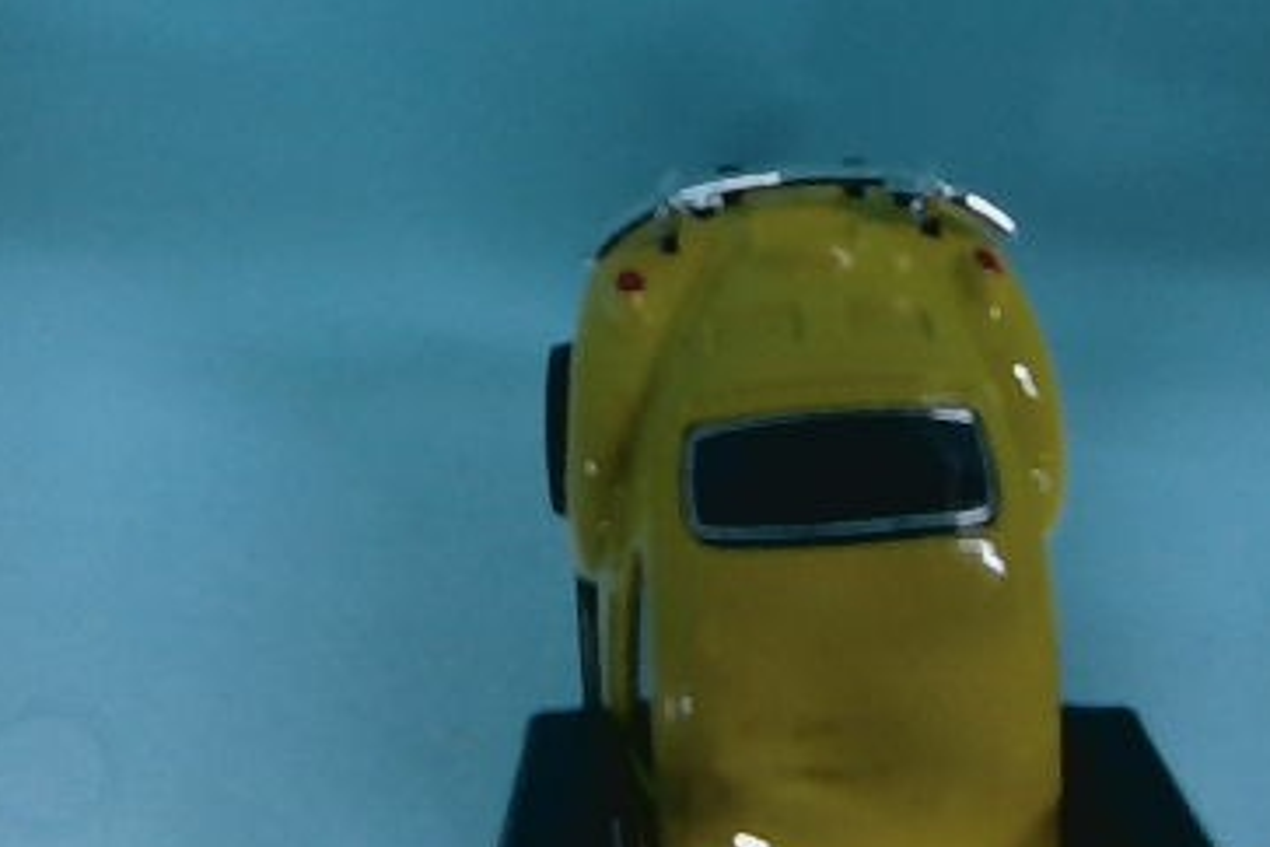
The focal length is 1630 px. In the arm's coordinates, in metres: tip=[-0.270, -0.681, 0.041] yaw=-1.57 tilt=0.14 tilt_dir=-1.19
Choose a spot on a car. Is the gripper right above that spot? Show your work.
Car: at (809, 453)
Spot straight below the gripper: (770, 681)
Offset right in the picture ≈ -0.005 m, after correcting for the viewing angle (in raw pixels, the point is right of the landing spot)
Offset up in the picture ≈ 0.040 m
Picture right, in the arm's axes = (cos(yaw), sin(yaw)) = (cos(-1.57), sin(-1.57)) = (0.001, -1.000)
Picture up, in the arm's axes = (-sin(yaw), cos(yaw)) = (1.000, 0.001)
Move = offset right × picture right + offset up × picture up = -0.005 × (0.001, -1.000) + 0.040 × (1.000, 0.001) = (0.040, 0.005) m
Goal = tip + move = (-0.270, -0.681) + (0.040, 0.005) = (-0.230, -0.676) m
Length of the move = √(0.040² + 0.005²) = 0.040 m
Lined up (within 0.02 m)? 0.040 ≥ 0.02, so no
